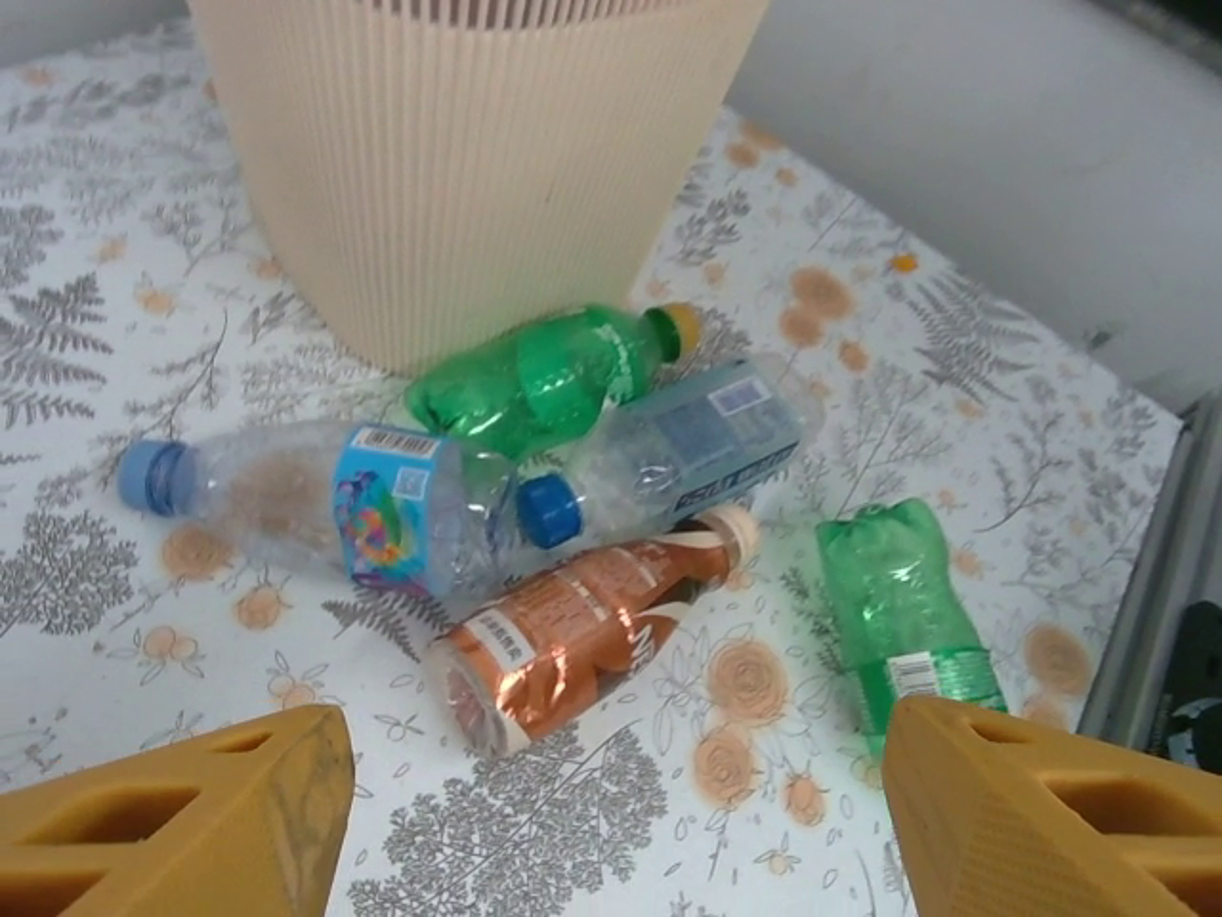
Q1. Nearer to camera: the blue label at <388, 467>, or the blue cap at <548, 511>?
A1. blue label

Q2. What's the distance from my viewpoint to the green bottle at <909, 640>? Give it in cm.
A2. 32.2

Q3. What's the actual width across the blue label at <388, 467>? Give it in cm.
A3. 3.7

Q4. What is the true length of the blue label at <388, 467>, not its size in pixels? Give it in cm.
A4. 6.4

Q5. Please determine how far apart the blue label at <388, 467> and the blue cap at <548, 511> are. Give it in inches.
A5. 3.1

